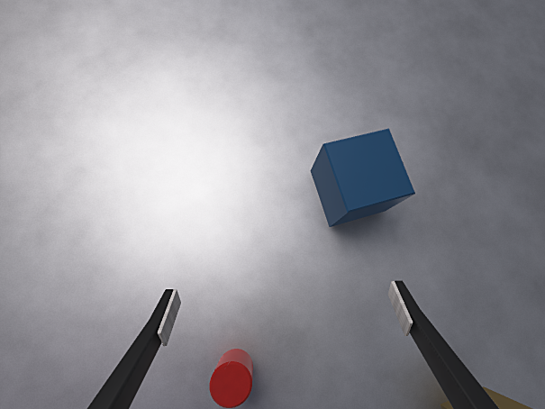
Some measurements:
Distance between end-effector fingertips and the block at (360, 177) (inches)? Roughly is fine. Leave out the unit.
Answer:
4
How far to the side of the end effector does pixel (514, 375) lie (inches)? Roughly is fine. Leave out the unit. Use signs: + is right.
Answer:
8
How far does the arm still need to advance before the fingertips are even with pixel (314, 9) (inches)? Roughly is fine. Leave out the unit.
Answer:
11
